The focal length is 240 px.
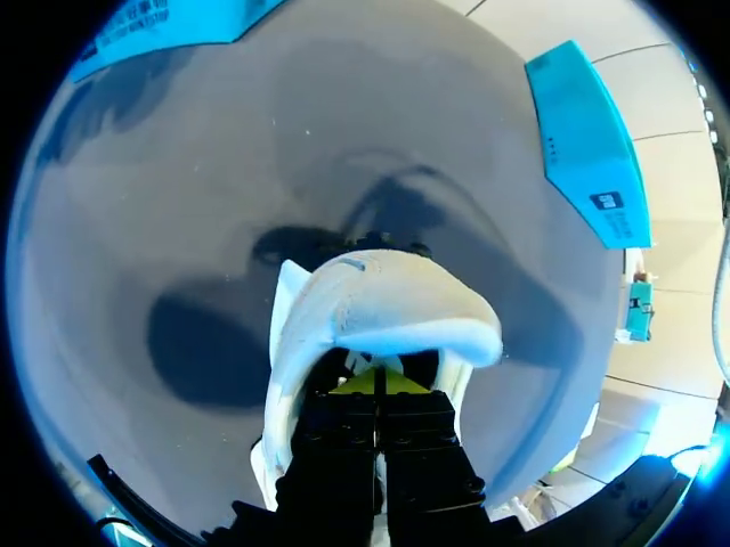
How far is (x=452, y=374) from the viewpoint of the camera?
0.090 m

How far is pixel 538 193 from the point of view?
0.250 m

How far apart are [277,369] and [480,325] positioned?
64 millimetres

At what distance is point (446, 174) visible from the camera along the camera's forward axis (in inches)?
7.48

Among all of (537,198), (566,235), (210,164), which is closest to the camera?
(210,164)

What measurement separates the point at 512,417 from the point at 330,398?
30.5 centimetres

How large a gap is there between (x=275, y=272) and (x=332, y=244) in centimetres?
4.2

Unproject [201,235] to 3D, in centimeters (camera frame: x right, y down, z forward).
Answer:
(-11.8, -2.9, 12.3)

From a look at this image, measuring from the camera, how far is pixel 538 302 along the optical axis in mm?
254

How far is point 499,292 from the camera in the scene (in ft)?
0.725

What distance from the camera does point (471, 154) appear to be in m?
0.202

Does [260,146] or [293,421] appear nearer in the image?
[293,421]

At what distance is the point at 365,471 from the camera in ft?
0.170

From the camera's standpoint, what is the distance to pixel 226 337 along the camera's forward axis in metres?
0.132

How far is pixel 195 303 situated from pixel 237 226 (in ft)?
0.194

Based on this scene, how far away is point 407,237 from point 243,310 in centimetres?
12.8

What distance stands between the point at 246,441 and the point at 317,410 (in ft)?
0.431

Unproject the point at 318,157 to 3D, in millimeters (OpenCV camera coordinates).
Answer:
(-44, -86, 149)

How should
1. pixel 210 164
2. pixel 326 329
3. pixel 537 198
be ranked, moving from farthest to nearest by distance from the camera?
pixel 537 198 → pixel 210 164 → pixel 326 329

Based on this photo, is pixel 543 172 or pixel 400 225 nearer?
pixel 400 225

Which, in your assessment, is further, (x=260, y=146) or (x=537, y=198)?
(x=537, y=198)

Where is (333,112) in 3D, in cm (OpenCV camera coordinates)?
(-3.7, -13.0, 15.0)

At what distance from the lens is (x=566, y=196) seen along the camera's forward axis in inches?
10.98
